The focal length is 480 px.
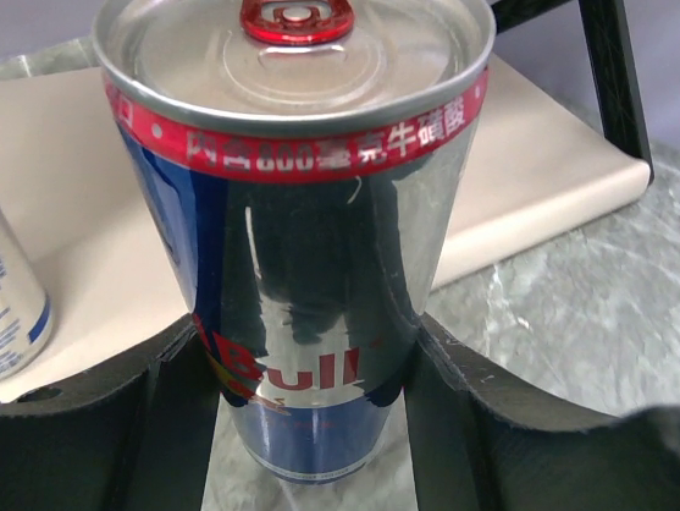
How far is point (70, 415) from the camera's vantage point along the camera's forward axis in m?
0.062

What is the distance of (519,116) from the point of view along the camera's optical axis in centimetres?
35.9

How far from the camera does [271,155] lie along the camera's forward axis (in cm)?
5.1

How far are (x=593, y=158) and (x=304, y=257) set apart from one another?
331 mm

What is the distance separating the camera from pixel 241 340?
0.282 feet

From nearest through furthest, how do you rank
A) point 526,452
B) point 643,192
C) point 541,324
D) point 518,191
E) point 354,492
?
1. point 526,452
2. point 354,492
3. point 541,324
4. point 518,191
5. point 643,192

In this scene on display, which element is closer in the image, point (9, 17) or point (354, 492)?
point (354, 492)

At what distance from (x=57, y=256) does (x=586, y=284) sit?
29.7 centimetres

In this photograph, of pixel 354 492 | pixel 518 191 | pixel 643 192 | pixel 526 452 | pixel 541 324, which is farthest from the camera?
pixel 643 192

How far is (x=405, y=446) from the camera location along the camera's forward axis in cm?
21.7

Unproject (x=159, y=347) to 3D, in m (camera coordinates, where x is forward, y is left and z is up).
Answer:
(0.101, 0.039, -0.020)

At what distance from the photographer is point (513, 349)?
0.257 metres

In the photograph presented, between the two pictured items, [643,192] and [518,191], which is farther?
[643,192]

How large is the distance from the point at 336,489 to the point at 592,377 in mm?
148

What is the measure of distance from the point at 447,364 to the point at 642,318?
0.245 metres

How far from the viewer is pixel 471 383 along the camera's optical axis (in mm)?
85

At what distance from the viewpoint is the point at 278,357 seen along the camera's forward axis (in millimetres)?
89

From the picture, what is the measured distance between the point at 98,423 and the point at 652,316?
310 mm

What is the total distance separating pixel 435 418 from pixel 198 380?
5.5 centimetres

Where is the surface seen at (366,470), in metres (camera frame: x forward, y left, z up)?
(0.207, -0.012, -0.093)

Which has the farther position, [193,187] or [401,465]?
[401,465]

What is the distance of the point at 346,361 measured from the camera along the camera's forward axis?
91 mm

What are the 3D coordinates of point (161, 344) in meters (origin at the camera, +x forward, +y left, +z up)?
(0.103, 0.039, -0.019)
